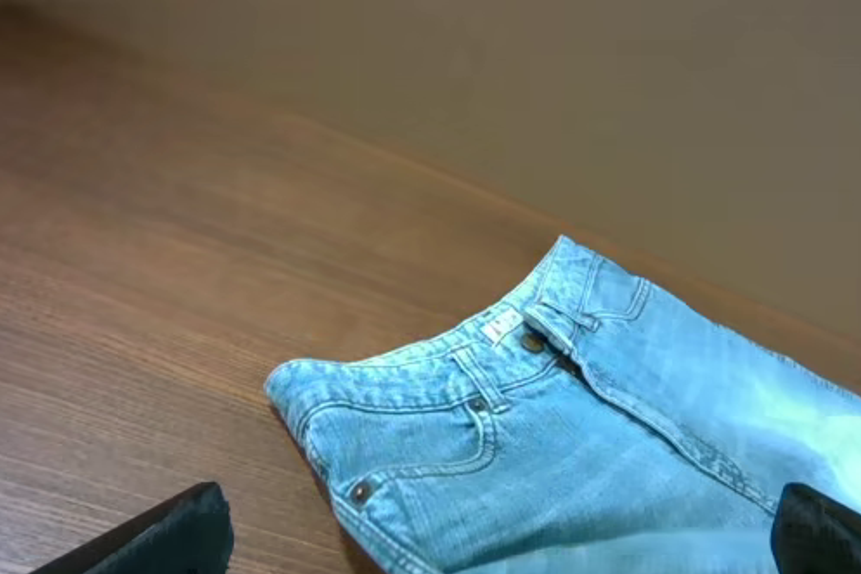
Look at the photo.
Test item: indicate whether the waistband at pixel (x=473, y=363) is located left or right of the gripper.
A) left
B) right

A) left

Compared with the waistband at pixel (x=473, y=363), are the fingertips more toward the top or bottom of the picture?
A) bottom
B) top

A) bottom

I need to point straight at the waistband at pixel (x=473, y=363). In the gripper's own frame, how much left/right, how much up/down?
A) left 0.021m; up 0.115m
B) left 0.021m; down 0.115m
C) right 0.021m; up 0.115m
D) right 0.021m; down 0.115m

B) left 0.021m; down 0.115m

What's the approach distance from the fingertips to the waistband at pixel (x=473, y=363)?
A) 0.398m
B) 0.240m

B) 0.240m

